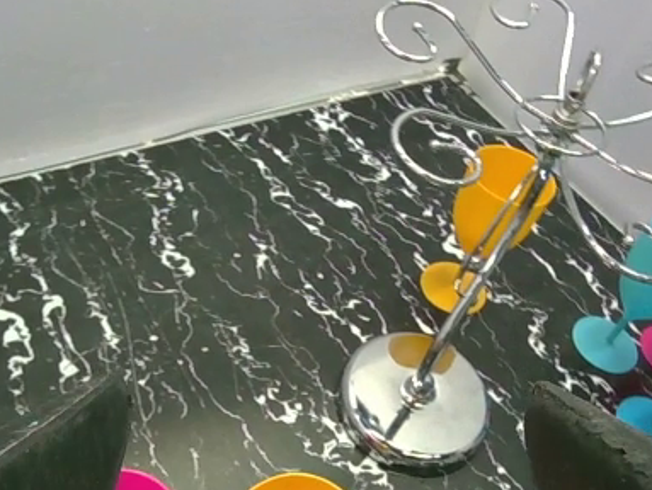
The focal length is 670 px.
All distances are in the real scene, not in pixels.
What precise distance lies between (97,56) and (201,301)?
0.956 ft

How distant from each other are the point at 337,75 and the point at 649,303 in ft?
1.72

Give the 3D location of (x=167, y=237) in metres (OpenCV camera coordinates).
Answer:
(-0.166, -0.007, 0.708)

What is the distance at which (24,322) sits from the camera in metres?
0.60

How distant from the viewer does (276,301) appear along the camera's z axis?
2.214ft

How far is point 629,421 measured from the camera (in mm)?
650

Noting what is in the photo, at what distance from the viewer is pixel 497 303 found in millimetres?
732

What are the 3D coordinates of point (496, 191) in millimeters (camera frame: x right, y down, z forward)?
(167, -52, 660)

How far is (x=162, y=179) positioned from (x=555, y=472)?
2.271 ft

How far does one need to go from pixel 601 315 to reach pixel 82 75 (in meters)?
0.63

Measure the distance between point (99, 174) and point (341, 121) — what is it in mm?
325

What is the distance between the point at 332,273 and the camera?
2.350 feet

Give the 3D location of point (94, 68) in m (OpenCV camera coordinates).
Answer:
(-0.248, -0.188, 0.734)

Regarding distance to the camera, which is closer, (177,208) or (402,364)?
(402,364)

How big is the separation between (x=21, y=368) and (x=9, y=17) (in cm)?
33.4

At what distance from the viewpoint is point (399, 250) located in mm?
759

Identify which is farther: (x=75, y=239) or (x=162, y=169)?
(x=162, y=169)

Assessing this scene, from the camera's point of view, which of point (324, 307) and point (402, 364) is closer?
point (402, 364)

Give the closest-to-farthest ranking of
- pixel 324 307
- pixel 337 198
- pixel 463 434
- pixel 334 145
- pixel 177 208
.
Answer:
pixel 463 434 < pixel 324 307 < pixel 177 208 < pixel 337 198 < pixel 334 145

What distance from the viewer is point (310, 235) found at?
74.8 centimetres

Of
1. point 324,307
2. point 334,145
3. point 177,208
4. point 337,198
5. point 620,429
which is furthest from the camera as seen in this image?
point 334,145

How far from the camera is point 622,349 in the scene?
0.71 metres

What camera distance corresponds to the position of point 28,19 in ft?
2.17
